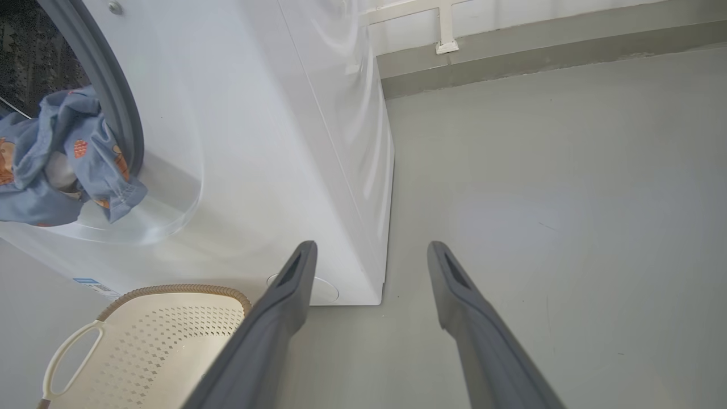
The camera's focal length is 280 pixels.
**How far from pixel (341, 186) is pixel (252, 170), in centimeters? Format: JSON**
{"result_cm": 8.8}

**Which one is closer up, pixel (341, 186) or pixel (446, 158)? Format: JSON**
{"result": "pixel (341, 186)"}

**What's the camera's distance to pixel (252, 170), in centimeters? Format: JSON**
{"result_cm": 23.8}

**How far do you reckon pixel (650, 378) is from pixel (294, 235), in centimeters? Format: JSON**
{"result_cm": 42.1}

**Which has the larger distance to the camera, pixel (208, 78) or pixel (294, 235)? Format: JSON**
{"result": "pixel (294, 235)"}

